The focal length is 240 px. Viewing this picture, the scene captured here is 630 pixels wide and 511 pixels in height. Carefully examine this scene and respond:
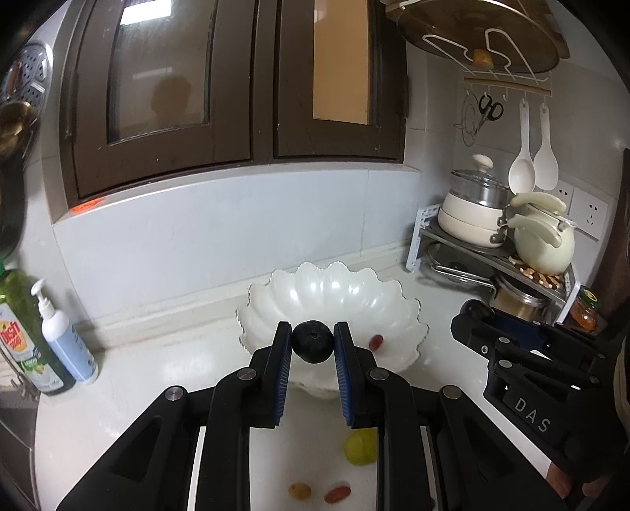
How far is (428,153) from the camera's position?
0.52 meters

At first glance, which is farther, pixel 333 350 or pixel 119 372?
pixel 119 372

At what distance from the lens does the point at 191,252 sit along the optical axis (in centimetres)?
35.9

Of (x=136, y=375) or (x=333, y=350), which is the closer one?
(x=333, y=350)

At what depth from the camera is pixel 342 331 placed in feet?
0.37

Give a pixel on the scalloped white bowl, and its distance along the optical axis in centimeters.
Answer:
(335,290), 46.1 centimeters

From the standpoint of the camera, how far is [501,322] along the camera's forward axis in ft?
0.42

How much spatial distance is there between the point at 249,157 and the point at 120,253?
27.9 centimetres

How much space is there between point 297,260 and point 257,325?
6.31 inches

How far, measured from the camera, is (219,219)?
360mm

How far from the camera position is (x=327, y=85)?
0.40m

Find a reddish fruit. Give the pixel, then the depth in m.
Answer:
(376, 342), 0.358 m

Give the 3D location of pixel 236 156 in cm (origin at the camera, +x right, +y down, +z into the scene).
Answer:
(-13.5, -19.8, 38.5)

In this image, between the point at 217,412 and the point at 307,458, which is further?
the point at 307,458

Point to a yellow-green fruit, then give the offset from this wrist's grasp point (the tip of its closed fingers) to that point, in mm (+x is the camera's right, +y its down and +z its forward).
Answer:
[360,446], offset (51, 152, 66)

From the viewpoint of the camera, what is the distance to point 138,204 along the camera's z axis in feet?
0.92

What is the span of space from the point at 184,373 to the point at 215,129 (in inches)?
15.91

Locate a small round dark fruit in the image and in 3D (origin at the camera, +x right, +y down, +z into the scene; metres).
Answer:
(311, 341), at (0.000, 0.037, 0.114)

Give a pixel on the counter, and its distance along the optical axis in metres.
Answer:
(165, 370), 0.309 metres

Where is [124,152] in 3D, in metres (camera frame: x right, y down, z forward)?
(-0.314, -0.191, 0.279)

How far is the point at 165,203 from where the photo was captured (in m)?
0.30
